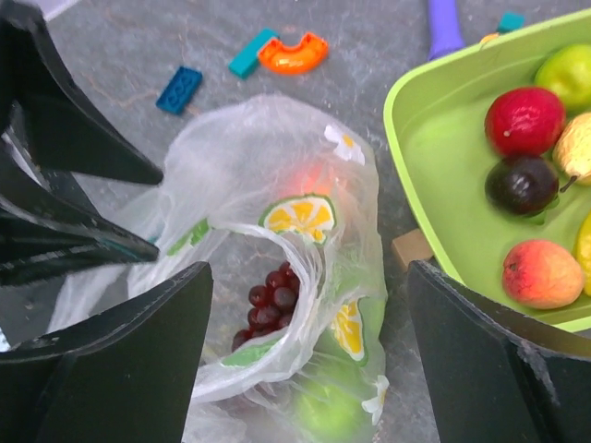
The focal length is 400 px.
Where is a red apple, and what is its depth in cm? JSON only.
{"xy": [525, 115], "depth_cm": 38.0}
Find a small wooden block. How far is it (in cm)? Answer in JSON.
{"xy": [411, 248], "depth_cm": 38.7}
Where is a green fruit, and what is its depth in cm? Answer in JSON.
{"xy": [577, 74], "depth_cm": 39.7}
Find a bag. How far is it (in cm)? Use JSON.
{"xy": [261, 202], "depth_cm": 30.1}
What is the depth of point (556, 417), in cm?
6.1
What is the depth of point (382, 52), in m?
0.504
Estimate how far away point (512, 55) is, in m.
0.421
